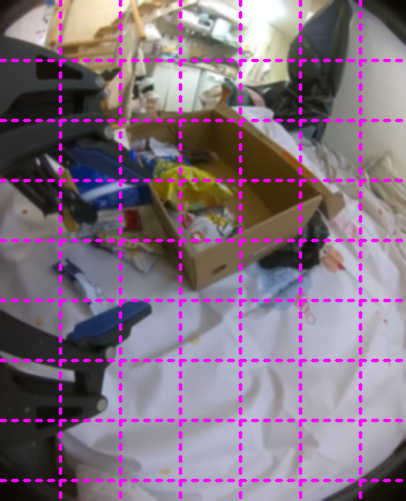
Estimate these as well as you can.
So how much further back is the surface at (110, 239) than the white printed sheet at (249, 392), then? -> 5.9cm
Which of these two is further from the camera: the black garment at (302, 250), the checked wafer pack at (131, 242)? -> The black garment
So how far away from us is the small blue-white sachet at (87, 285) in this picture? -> 17.1cm
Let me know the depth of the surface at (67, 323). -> 15.2cm
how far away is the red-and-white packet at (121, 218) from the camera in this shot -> 24.9cm
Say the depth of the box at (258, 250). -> 23.0cm
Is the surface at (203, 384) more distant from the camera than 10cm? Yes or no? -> Yes
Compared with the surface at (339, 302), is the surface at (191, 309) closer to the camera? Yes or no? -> Yes
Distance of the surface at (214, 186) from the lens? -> 22.8cm
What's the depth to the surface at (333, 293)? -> 26.1cm
